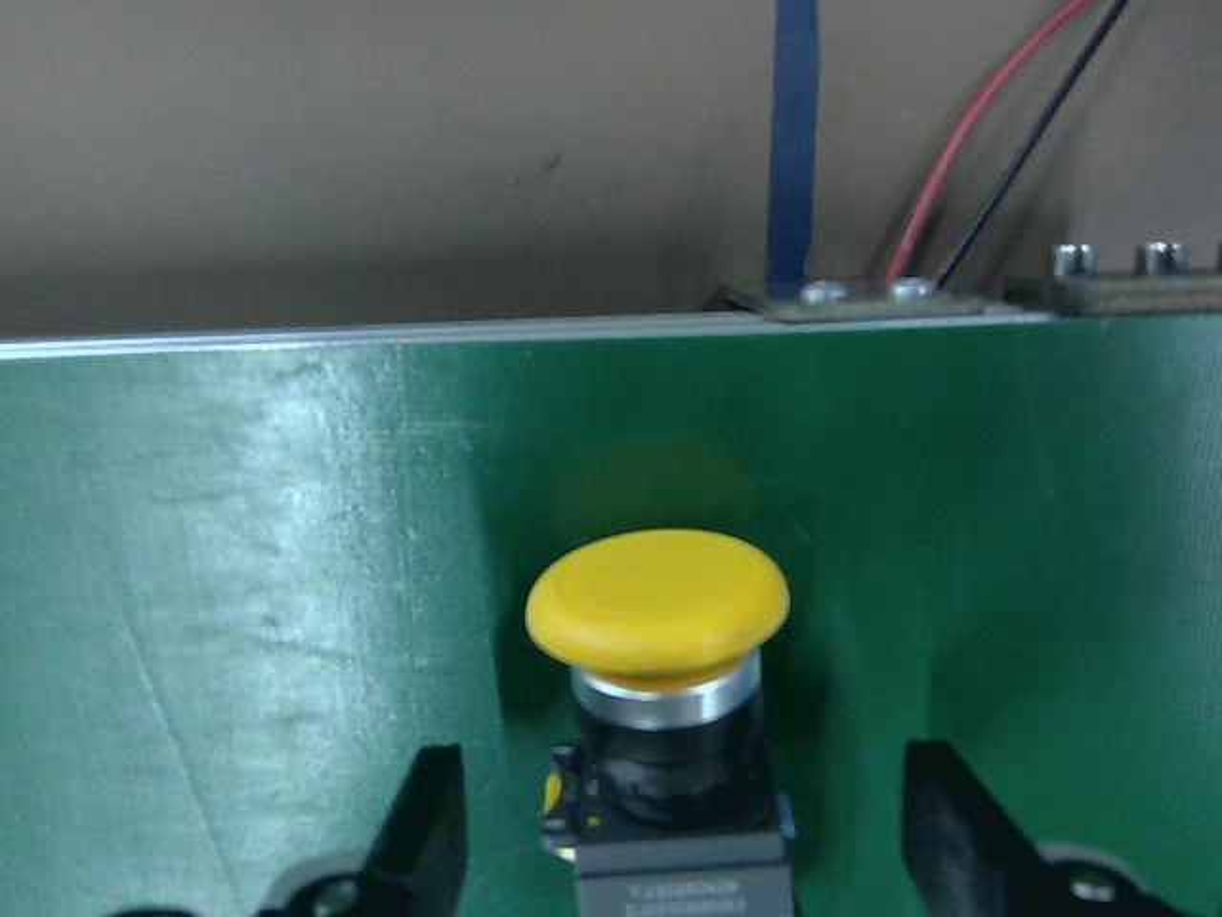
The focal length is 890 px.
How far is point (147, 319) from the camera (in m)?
0.22
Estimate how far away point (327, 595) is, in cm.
15.7
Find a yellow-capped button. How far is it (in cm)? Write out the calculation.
Location: (655, 610)
Endpoints: (527, 609), (787, 609)
Apparent size = 787 - 527 = 260 px
Physical size: about 4.1 cm
Depth = focal length * physical size / apparent size = 890 * 4.1 / 260 = 14.0 cm
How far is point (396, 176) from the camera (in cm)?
20.7
